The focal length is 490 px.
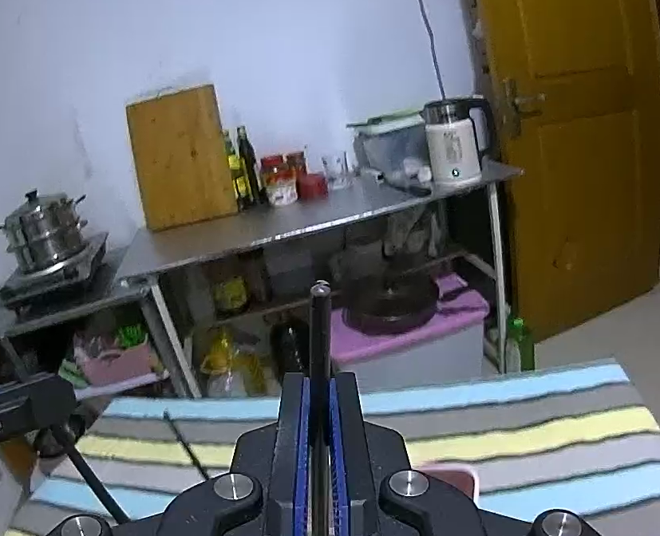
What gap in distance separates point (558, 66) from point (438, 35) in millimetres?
466

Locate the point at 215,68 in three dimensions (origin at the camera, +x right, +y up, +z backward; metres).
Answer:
(-0.379, 0.671, -1.523)

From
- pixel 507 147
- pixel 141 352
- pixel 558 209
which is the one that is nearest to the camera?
pixel 141 352

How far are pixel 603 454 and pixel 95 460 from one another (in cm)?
62.0

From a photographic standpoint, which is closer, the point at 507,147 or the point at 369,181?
the point at 507,147

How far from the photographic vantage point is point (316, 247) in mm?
1689

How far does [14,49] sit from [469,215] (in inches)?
68.12

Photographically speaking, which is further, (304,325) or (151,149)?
(304,325)

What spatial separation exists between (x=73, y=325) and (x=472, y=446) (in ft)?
4.072

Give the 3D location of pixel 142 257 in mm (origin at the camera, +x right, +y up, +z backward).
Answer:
(-541, 31, -1350)

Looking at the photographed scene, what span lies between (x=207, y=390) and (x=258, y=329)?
310 mm

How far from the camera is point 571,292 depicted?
1724mm

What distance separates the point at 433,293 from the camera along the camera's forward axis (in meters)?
1.500

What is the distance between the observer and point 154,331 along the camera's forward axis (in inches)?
49.91

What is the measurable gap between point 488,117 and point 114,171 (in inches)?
48.14

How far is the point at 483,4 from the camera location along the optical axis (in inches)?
51.25

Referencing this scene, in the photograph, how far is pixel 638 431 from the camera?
43.9cm

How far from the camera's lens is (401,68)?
1656 millimetres

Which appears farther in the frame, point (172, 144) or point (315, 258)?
point (315, 258)

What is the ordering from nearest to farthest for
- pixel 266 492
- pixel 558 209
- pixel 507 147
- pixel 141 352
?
pixel 266 492 → pixel 141 352 → pixel 507 147 → pixel 558 209

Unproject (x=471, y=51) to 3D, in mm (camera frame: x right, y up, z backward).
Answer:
(544, 824, -1694)

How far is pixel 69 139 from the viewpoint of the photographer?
4.831 ft

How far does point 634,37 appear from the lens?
1453 mm
